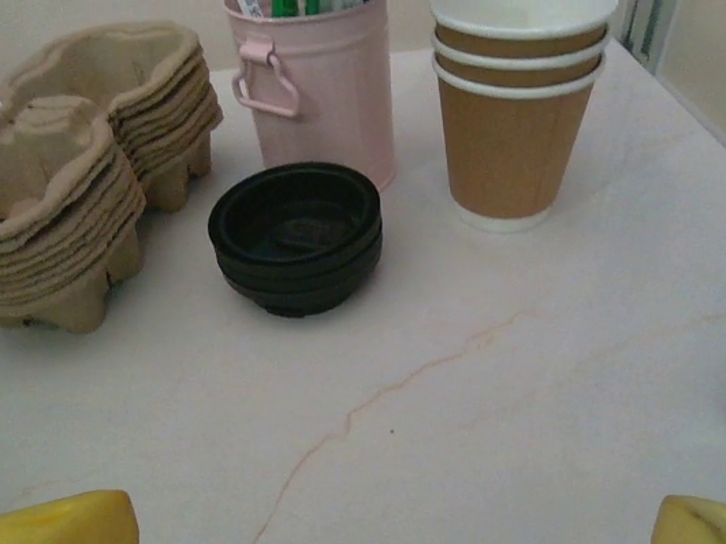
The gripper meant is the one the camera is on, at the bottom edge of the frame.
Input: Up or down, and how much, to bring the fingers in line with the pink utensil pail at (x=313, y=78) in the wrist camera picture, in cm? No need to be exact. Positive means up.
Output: 6
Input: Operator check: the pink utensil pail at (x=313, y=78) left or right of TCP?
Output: left
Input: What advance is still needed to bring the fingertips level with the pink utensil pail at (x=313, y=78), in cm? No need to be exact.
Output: 25
